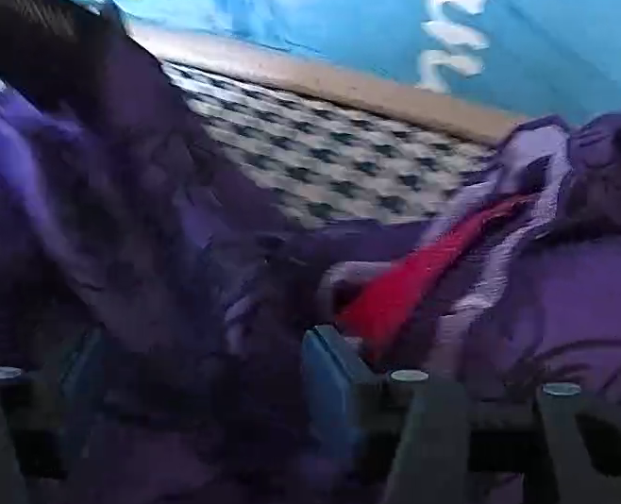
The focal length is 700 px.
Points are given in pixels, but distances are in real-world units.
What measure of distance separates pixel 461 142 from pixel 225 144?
0.132 metres

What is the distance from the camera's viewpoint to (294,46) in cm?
44.9

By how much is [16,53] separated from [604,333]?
0.552 feet

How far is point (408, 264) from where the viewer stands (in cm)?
19.6

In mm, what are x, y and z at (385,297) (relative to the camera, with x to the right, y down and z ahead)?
(20, 13, 191)

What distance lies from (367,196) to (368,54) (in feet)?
0.445

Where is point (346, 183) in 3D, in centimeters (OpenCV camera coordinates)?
(1.8, -3.3, 34.3)

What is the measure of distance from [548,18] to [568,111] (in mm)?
55

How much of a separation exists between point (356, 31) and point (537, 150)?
0.793 ft

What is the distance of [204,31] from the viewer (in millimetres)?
473

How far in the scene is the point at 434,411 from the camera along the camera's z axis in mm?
87

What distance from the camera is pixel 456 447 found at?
0.079 meters

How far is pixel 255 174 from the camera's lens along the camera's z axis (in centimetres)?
34.8

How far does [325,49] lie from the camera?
0.440 m

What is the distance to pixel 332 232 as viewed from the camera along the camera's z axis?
0.225m

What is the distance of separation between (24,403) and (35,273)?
17.3cm

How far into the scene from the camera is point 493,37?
1.294 feet

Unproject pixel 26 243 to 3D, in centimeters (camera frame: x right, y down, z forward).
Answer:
(-10.5, -0.2, 24.8)
